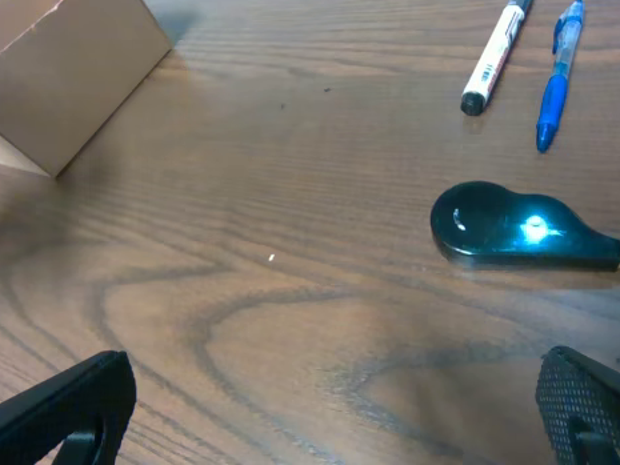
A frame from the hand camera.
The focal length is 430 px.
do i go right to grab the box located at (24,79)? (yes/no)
no
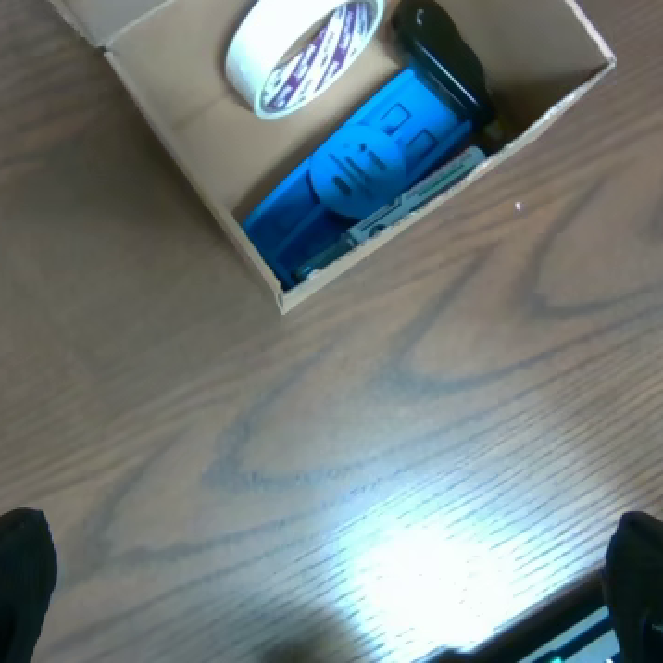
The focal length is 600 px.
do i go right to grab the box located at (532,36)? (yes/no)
yes
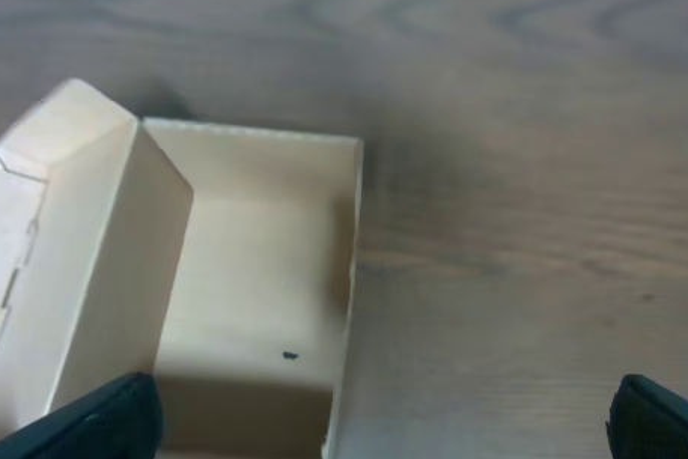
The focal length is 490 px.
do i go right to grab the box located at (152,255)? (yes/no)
no
